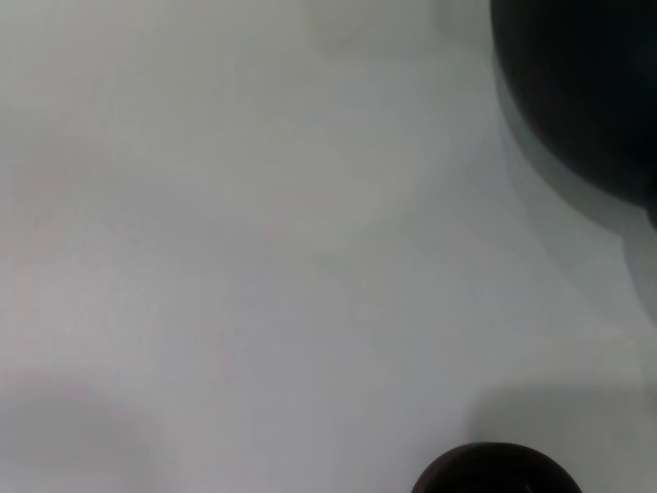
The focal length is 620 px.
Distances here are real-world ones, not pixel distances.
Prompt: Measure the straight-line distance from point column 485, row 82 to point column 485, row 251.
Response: ~5.6 cm

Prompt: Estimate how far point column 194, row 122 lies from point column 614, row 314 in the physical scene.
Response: ~14.5 cm

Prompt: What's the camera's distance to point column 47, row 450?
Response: ~17.6 cm

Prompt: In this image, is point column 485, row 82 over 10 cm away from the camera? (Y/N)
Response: Y

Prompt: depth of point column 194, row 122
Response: ~19.6 cm

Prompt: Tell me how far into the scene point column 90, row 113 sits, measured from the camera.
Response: ~19.4 cm

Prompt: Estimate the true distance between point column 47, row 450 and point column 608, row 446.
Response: ~16.4 cm

